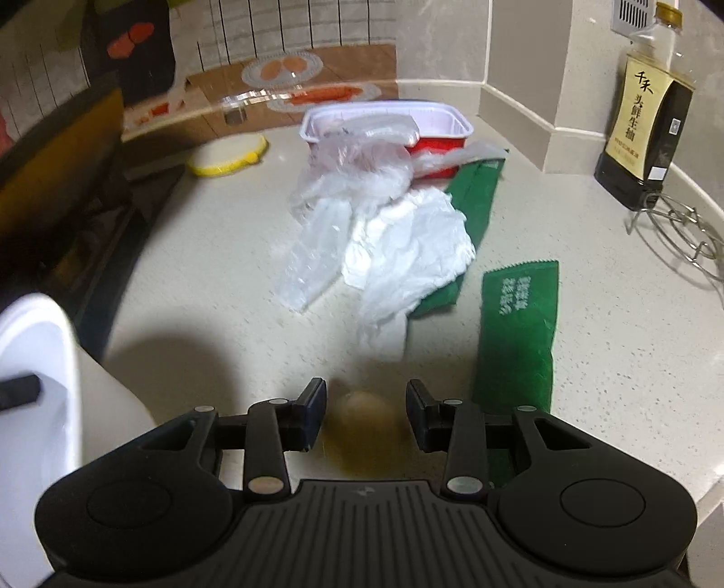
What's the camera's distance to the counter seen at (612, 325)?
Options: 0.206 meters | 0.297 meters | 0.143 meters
0.206 meters

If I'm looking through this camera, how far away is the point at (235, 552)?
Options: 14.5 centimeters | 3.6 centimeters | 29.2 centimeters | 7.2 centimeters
3.6 centimeters

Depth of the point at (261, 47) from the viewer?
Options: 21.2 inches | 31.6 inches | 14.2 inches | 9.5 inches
14.2 inches

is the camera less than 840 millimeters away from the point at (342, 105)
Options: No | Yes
Yes

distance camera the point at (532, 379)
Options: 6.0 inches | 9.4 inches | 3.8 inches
6.0 inches

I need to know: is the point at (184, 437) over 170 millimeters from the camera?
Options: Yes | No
No

